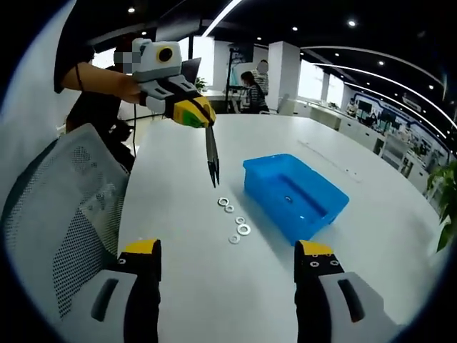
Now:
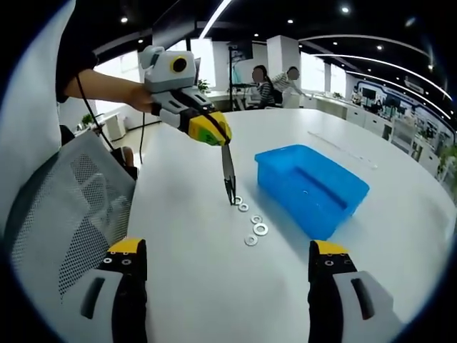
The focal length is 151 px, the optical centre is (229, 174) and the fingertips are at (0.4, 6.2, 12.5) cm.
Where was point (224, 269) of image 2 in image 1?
[208, 263]
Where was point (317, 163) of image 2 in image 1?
[301, 173]
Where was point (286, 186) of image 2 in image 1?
[270, 192]
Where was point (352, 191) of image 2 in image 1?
[332, 201]
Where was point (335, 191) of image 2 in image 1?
[316, 199]
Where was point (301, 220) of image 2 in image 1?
[282, 224]
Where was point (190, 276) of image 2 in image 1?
[177, 268]
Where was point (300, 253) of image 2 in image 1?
[280, 254]
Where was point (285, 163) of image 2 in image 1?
[272, 170]
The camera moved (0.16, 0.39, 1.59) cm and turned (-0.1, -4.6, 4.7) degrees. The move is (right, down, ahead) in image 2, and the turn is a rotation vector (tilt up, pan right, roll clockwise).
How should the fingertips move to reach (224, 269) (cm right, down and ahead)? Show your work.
In image 1: (208, 263)
Lens distortion: too large to triangulate
Estimated depth ≈ 14.2 cm
Right of the camera ≈ -0.5 cm
Down from the camera ≈ 10.3 cm
Offset = (right, down, depth) - fingertips = (-0.5, 10.3, 14.2) - (0.4, 6.2, 12.5) = (-0.9, 4.1, 1.7) cm
Would closing now pinch that exact spot? no
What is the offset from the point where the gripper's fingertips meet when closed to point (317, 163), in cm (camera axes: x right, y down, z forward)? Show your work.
In image 1: (301, 173)
Lens distortion: too large to triangulate
Estimated depth ≈ 24.9 cm
Right of the camera ≈ 16.6 cm
Down from the camera ≈ -2.0 cm
Offset = (right, down, depth) - fingertips = (16.6, -2.0, 24.9) - (0.4, 6.2, 12.5) = (16.2, -8.2, 12.4) cm
Would closing now pinch that exact spot? no
